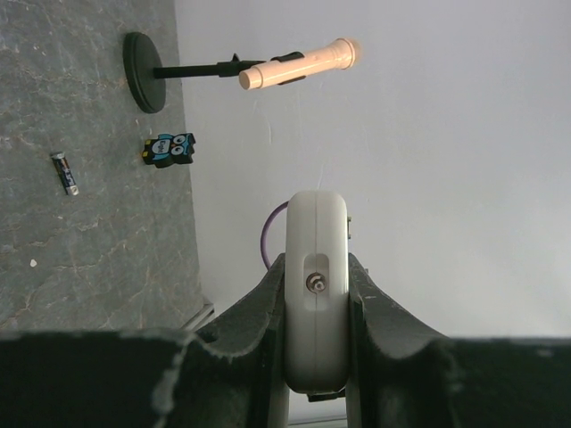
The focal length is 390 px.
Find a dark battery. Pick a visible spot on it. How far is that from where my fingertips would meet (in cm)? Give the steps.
Where the fingertips would meet: at (317, 265), depth ~ 14.9 cm
Dark battery: at (58, 158), depth ~ 35.5 cm
Ahead = object depth - fingertip depth = 35.5 - 14.9 = 20.6 cm
Right of the fingertips ~ -24.5 cm
Down from the fingertips ~ -7.2 cm
Distance = sqrt(ahead**2 + right**2 + down**2) = sqrt(20.6**2 + (-24.5)**2 + (-7.2)**2) = 32.8 cm
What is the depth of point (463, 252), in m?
0.861
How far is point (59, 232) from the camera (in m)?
0.353
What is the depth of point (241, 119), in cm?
84.3
